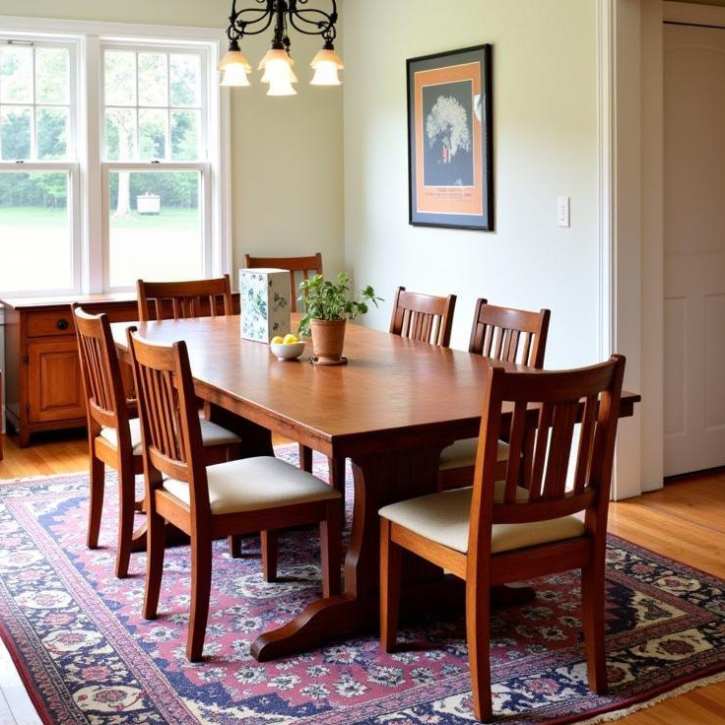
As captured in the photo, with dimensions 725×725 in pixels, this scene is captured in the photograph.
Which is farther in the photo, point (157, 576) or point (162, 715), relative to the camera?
point (157, 576)

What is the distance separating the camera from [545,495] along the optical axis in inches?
104

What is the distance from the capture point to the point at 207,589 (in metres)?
3.01

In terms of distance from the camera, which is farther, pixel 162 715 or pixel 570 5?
pixel 570 5

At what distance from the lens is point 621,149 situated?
444 cm

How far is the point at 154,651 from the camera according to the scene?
310 cm

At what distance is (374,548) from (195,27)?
12.8 ft

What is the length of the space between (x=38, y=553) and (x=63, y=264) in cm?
243

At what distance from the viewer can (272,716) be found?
2711 millimetres

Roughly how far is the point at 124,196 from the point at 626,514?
10.9 ft

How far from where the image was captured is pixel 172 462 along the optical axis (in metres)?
3.06

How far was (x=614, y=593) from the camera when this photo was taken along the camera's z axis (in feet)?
11.6

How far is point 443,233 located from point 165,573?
8.37 feet

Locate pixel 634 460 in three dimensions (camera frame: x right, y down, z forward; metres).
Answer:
(1.18, 0.42, 4.69)

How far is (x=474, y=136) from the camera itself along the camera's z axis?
17.1ft

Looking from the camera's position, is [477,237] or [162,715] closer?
[162,715]

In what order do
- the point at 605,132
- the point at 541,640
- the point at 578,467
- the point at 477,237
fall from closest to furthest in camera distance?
1. the point at 578,467
2. the point at 541,640
3. the point at 605,132
4. the point at 477,237

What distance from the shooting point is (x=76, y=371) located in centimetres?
557

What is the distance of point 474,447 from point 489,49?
90.8 inches

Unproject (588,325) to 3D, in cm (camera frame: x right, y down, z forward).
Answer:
(97, -16, 464)

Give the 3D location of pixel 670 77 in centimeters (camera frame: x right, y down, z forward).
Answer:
(136, -126, 472)

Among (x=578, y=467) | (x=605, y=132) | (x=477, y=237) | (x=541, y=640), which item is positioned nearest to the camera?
(x=578, y=467)

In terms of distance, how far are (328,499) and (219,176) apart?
11.6ft
